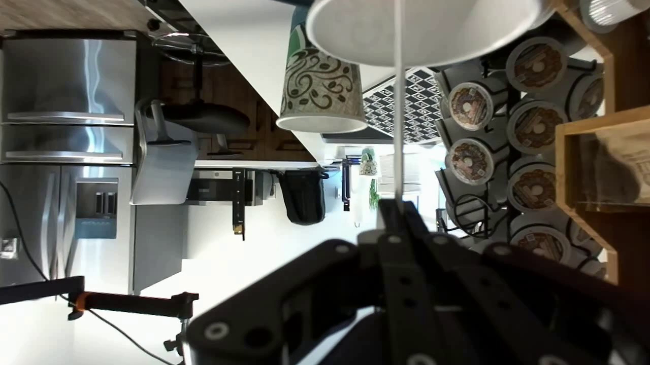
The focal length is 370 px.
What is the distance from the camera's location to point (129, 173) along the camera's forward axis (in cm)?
262.4

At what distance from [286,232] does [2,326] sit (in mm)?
2272

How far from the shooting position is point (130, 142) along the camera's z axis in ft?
8.559

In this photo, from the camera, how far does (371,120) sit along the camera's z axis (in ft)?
2.544

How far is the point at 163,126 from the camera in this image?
2.095 meters

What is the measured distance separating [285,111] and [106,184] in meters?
2.759

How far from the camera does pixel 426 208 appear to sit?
2448 millimetres

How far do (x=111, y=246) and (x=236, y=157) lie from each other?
1074 millimetres

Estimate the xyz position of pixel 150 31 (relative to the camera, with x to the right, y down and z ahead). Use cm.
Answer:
(-116.2, -100.0, 244.2)

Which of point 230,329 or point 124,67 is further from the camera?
point 124,67

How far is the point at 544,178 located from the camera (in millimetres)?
339

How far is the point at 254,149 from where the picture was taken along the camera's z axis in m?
2.878

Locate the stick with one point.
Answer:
(399, 116)

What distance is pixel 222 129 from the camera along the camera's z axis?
2.293 metres

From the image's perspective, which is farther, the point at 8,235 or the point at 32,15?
the point at 8,235

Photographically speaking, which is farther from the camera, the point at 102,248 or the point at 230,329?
the point at 102,248

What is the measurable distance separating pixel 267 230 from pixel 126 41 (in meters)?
1.845

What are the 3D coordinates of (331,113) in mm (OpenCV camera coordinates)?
(3, -62, 324)
